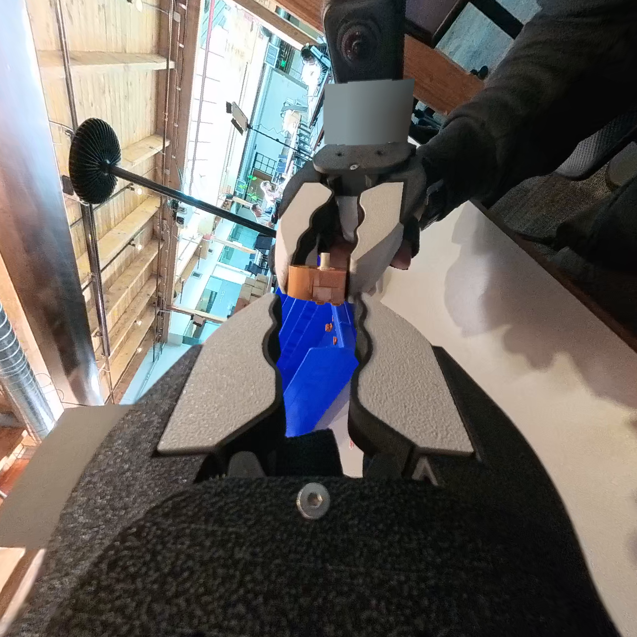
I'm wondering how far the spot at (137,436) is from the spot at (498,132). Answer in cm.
34.1
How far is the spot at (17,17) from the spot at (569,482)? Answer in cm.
251.5
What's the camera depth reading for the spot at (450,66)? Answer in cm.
124.8
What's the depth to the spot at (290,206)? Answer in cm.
18.2
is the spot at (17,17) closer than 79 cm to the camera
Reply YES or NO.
NO.
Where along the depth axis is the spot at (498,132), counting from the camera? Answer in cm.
24.6
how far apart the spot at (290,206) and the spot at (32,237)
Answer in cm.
295.5
